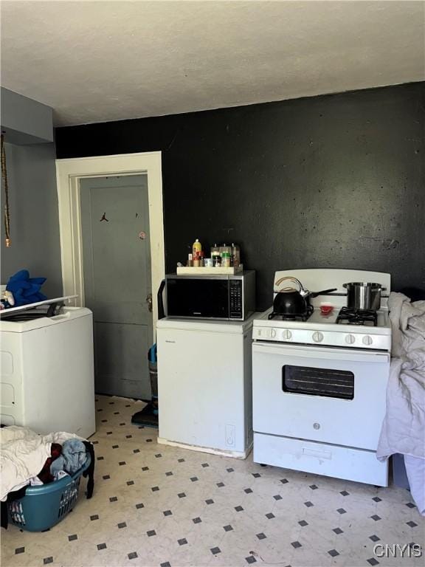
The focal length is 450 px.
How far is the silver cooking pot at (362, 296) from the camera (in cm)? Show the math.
Opposite edges: (345, 288), (385, 289)
Physical size ≈ 24.0 cm
Apparent size = √((385 − 345)² + (289 − 288)²) = 40 px
Distance = focal length × physical size ÷ apparent size = 450 × 24.0 ÷ 40 = 270.0 cm
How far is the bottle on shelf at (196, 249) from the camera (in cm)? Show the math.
Opposite edges: (197, 238), (197, 258)
Physical size ≈ 13.3 cm
Apparent size = 258 − 238 = 20 px
Distance = focal length × physical size ÷ apparent size = 450 × 13.3 ÷ 20 = 299.2 cm
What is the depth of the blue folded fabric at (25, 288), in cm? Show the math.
Opposite edges: (6, 286), (43, 286)
Physical size ≈ 23.8 cm
Apparent size = 43 − 6 = 37 px
Distance = focal length × physical size ÷ apparent size = 450 × 23.8 ÷ 37 = 289.5 cm
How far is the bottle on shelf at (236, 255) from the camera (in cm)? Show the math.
Opposite edges: (235, 243), (236, 267)
Physical size ≈ 16.7 cm
Apparent size = √((236 − 235)² + (267 − 243)²) = 24 px
Distance = focal length × physical size ÷ apparent size = 450 × 16.7 ÷ 24 = 313.1 cm
